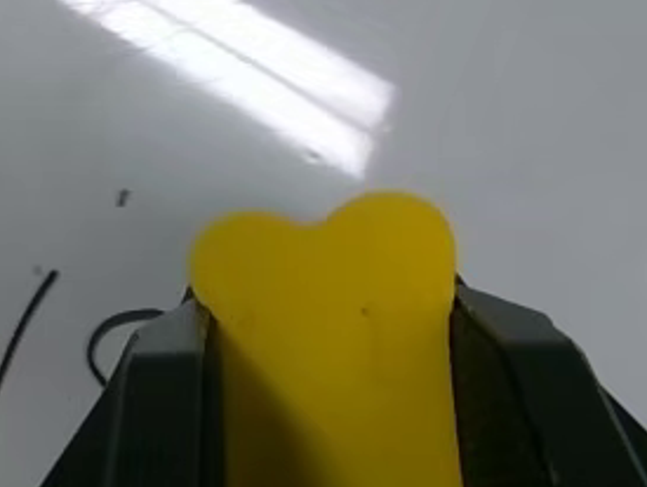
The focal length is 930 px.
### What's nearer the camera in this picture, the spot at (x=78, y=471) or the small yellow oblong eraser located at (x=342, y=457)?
spot at (x=78, y=471)

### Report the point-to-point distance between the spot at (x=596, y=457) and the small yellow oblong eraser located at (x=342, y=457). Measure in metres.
0.026

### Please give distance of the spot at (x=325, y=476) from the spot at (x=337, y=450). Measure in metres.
0.003

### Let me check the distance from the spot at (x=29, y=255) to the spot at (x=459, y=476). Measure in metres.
0.112

